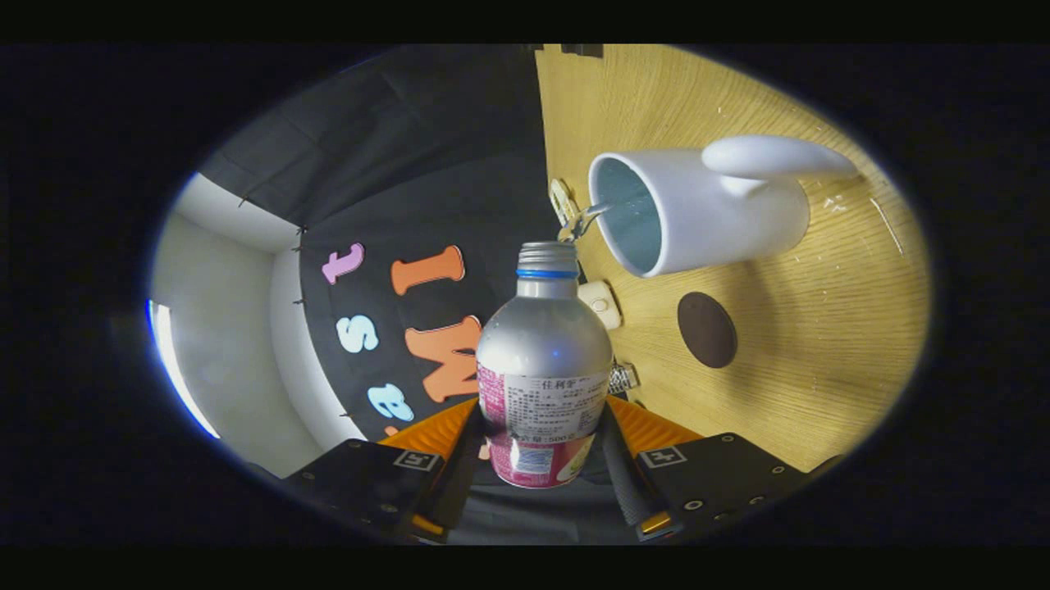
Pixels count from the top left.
### Set the gripper width for the silver metal bottle at column 545, row 347: how wide is it in millimeters? A rough figure will do. Tell me briefly.
It's about 58 mm across.

### Which lies at a shorter distance from the camera: the dark brown round coaster at column 705, row 324 or the silver metal bottle at column 545, row 347? Tell me briefly.
The silver metal bottle is nearer.

